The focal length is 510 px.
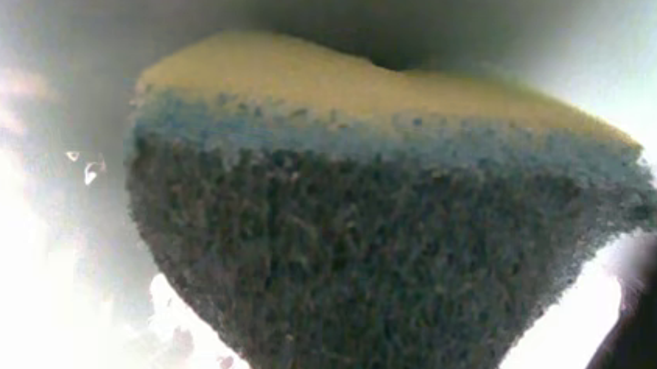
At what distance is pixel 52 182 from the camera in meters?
0.079

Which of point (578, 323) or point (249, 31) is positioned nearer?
point (249, 31)

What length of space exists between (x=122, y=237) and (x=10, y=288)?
0.070ft

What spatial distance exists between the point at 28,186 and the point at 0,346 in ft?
0.113

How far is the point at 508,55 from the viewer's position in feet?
0.246

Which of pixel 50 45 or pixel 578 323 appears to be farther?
pixel 578 323

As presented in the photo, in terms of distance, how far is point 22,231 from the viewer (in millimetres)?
83

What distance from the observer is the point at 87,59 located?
71 millimetres

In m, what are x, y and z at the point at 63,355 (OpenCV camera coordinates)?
(-0.048, 0.032, 0.096)

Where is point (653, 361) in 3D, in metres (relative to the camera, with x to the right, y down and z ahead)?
(0.069, 0.038, 0.099)

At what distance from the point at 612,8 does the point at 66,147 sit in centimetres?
8.3

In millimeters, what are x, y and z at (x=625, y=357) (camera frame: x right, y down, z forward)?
(65, 38, 104)

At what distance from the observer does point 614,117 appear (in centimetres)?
8.1

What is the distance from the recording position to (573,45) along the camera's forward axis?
75 mm

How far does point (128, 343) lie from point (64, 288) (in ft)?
0.051

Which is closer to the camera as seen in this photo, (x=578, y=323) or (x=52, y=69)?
(x=52, y=69)

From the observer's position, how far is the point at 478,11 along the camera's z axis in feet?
0.235

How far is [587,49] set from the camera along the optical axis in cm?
7.5

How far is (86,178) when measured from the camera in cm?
8.0

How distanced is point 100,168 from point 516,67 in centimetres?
6.5
